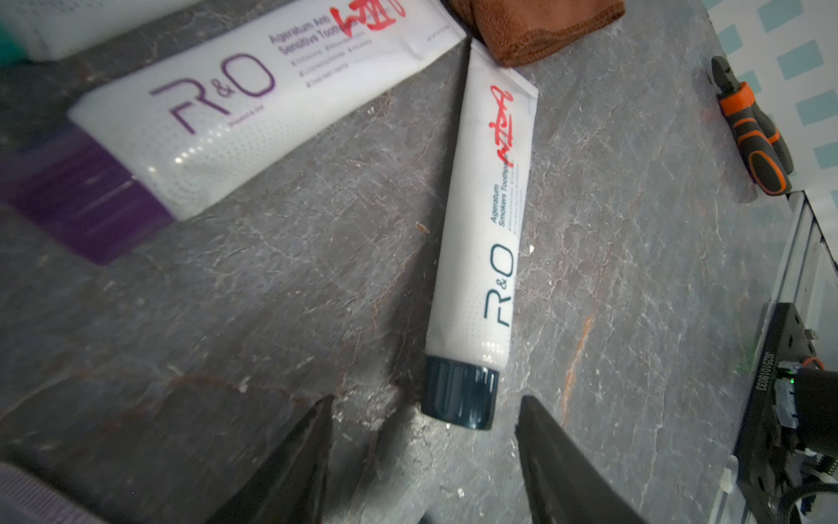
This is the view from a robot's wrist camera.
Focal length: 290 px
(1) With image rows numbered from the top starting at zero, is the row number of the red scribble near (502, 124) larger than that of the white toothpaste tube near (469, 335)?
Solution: no
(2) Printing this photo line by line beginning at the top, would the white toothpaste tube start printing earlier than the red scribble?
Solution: no
